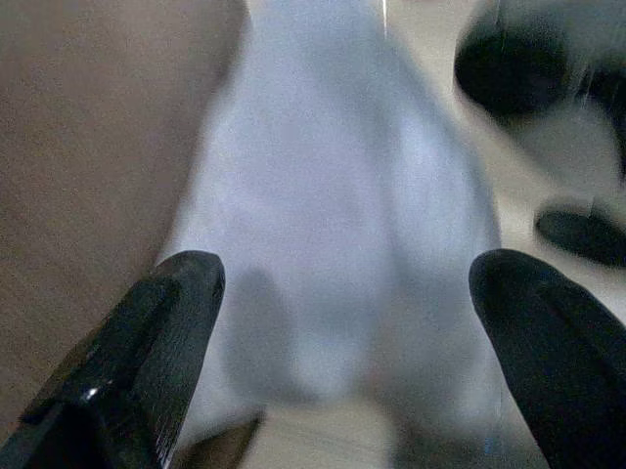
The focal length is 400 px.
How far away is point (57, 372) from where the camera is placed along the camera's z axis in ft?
0.200

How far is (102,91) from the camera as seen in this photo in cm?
20.4

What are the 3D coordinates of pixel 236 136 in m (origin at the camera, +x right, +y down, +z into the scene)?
(-0.035, -0.044, 0.181)

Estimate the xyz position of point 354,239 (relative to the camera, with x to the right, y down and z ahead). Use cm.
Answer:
(1.7, 0.2, 17.2)

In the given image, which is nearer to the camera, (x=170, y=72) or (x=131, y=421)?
(x=131, y=421)

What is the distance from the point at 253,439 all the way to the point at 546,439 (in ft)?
1.670

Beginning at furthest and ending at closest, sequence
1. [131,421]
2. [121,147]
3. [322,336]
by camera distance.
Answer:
[121,147] → [322,336] → [131,421]

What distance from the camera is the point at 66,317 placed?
0.571 feet

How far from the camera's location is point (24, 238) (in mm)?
173

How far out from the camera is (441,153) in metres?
0.213

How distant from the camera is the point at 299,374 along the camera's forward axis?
0.531ft

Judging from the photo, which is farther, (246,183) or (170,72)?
(170,72)

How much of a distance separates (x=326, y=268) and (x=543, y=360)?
3.96 inches

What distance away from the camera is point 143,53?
0.723ft

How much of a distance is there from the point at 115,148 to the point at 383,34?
16.3 cm

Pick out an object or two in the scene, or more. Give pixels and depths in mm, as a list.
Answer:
- pillow (333, 196): 173 mm

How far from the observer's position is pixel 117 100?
0.206 meters

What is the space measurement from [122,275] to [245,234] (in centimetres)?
6.8
